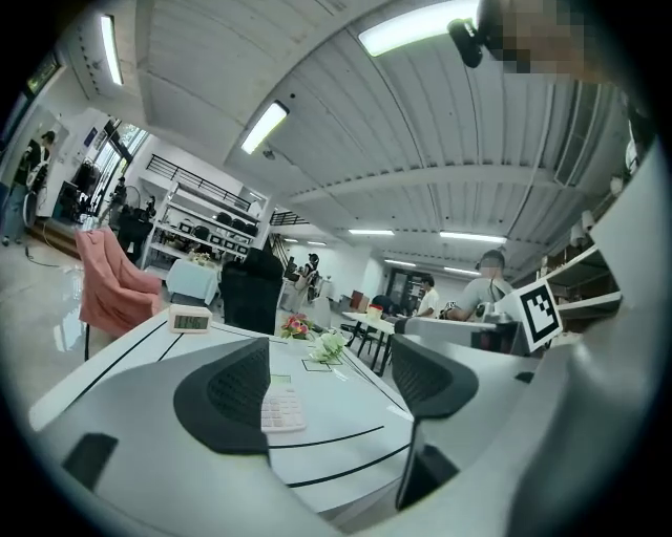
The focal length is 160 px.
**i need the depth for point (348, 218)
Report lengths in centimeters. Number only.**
426.5

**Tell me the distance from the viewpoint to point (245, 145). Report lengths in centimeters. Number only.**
174.9

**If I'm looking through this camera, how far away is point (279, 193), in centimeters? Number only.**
370.2

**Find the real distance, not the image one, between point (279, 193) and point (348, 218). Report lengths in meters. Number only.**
1.920

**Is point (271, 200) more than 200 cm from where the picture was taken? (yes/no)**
yes

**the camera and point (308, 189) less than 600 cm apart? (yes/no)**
yes

